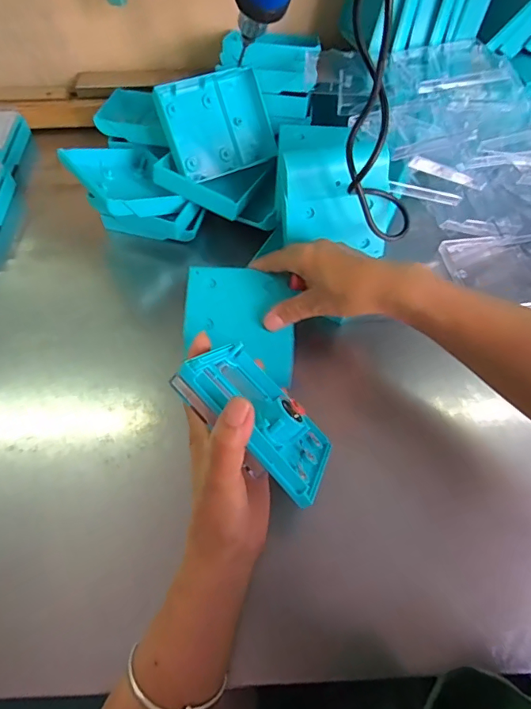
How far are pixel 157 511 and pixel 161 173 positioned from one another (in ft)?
1.109

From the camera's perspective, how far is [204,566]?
290 millimetres

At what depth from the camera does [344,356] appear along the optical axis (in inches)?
18.96

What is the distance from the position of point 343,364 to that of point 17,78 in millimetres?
605

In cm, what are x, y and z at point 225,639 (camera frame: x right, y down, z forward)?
(-2.6, 17.7, 29.5)

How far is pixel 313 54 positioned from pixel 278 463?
18.17 inches

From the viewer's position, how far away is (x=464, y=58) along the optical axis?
492mm

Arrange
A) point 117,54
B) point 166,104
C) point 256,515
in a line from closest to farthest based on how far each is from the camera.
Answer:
point 256,515
point 166,104
point 117,54

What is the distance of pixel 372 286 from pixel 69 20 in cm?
54.2

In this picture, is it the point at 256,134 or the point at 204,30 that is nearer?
the point at 256,134

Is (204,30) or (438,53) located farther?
(204,30)

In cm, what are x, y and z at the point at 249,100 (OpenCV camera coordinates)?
(-1.9, -28.8, 48.2)

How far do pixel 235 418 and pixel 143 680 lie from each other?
170 millimetres

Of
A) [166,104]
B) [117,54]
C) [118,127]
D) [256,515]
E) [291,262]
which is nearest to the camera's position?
[256,515]

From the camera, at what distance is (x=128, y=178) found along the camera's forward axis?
19.76 inches

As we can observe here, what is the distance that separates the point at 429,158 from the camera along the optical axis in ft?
1.570

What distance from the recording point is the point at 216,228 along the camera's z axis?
52.0 cm

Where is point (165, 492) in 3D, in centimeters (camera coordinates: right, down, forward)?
(-8.6, 11.5, 38.9)

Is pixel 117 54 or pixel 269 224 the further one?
pixel 117 54

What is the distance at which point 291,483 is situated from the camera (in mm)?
278

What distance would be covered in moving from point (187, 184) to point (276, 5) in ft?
0.623

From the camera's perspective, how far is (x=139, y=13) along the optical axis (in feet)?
1.758

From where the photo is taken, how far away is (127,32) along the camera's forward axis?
0.549 meters
